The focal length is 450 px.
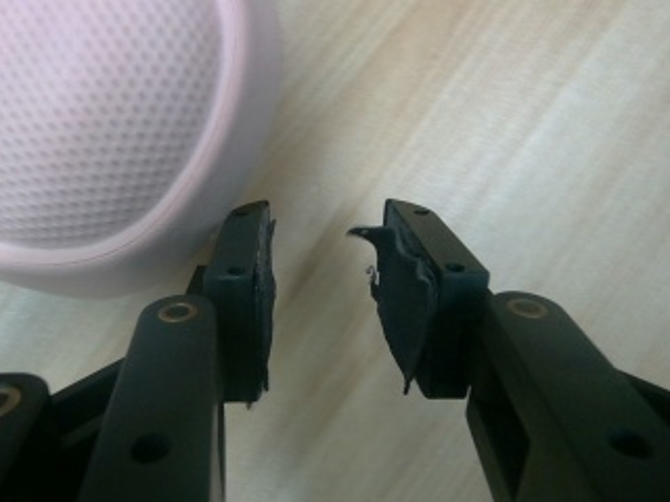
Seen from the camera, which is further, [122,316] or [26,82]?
[122,316]

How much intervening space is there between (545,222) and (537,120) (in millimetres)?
28

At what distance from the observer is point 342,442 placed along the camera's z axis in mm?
127

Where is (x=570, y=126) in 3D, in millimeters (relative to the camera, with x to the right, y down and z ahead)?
(64, -34, 129)

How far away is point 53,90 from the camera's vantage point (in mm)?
89

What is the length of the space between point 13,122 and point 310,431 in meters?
0.105

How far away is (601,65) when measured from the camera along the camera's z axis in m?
0.129

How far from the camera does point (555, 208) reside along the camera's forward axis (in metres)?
0.130

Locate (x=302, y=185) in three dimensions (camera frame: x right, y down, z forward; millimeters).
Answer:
(-9, -18, 123)

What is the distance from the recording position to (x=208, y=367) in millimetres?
61

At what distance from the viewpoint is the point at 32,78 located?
0.089 metres

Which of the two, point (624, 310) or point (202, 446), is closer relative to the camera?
point (202, 446)

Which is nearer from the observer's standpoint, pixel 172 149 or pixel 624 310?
pixel 172 149

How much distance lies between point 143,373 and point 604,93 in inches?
5.32

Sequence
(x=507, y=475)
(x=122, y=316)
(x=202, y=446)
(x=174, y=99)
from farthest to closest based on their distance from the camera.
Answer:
(x=122, y=316), (x=174, y=99), (x=507, y=475), (x=202, y=446)

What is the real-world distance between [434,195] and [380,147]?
0.065 ft

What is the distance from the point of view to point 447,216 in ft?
0.416

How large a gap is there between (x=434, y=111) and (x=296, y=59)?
0.131ft

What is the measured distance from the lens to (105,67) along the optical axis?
0.089 meters

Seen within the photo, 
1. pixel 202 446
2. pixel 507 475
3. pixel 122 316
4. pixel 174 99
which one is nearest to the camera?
pixel 202 446

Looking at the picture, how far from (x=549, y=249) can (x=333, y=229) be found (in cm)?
6.0

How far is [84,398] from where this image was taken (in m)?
0.065

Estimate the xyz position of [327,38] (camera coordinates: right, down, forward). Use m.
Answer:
(-0.002, -0.057, 0.122)
